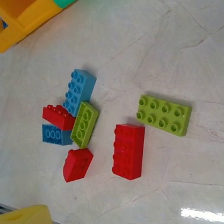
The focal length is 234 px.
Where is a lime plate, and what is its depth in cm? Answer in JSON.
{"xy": [164, 114], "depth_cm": 25.2}
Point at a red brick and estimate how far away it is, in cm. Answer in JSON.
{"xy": [128, 151], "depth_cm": 27.7}
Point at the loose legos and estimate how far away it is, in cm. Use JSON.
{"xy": [80, 124], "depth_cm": 34.7}
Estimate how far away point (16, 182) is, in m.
0.543
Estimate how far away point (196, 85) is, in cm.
23.6
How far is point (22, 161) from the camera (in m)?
0.514
